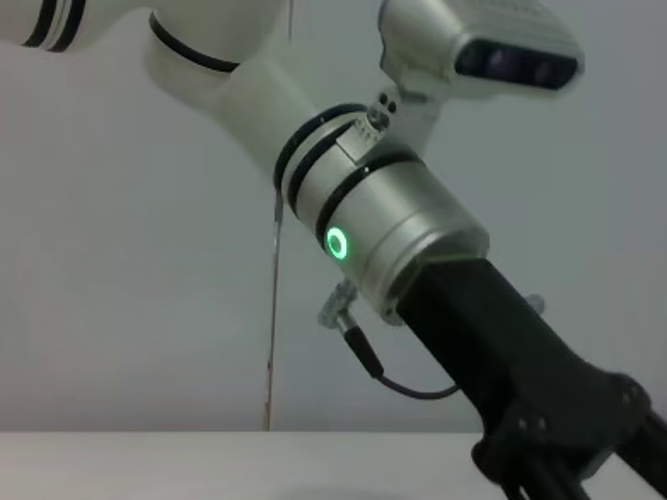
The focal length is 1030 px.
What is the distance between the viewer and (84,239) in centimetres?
73.7

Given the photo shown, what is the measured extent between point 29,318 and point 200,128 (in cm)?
17.9

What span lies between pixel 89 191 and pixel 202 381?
6.31 inches

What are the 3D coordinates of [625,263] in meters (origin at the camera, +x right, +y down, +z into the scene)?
(0.230, 0.011, 0.808)

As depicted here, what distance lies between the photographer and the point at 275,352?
0.77m

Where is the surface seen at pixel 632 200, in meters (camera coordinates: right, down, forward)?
(0.233, -0.039, 0.799)

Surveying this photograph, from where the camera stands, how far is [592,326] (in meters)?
0.81

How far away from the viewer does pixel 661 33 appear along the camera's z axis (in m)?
0.78

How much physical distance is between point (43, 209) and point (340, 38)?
240mm

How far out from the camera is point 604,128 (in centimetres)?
78.5

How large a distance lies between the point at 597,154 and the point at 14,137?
0.43 metres

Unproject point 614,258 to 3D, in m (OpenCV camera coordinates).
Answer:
(0.222, 0.007, 0.806)

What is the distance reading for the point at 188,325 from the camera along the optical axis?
0.76m

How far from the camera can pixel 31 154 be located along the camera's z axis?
2.365 ft

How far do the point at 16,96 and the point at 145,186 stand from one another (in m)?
0.10

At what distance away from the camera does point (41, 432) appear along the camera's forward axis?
2.423ft

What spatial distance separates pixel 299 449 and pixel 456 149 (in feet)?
0.81

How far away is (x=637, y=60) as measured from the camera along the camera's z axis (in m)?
0.78
